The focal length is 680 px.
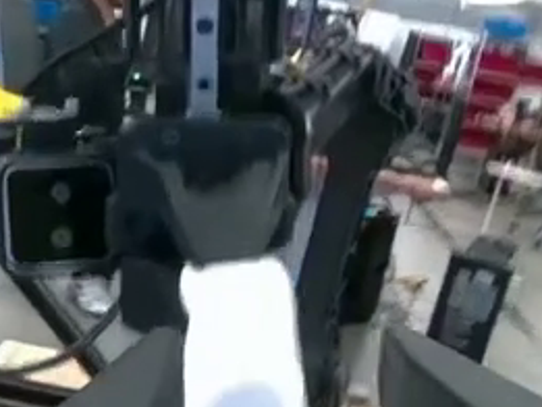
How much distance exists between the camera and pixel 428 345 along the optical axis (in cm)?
9.6

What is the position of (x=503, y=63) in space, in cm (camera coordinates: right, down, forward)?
(166.1, -100.1, 506.0)

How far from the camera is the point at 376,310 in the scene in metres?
3.08

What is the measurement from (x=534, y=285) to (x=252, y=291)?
4.19 m

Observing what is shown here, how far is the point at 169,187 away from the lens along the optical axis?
0.20 m

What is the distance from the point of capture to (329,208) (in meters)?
0.61

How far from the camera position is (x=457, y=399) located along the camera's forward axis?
0.08 metres

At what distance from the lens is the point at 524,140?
5112 millimetres

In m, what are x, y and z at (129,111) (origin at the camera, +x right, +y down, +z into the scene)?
(-0.049, -0.031, 0.230)

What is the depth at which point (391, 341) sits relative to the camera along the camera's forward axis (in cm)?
10.1

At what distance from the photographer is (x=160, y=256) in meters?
0.22

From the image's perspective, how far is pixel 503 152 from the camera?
5.13 m

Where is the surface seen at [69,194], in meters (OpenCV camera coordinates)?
(-0.077, -0.003, 0.251)

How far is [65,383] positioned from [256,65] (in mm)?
625

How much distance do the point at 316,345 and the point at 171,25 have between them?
1.481 feet

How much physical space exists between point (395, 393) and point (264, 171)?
12.2 centimetres

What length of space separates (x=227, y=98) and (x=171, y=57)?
2.6 centimetres
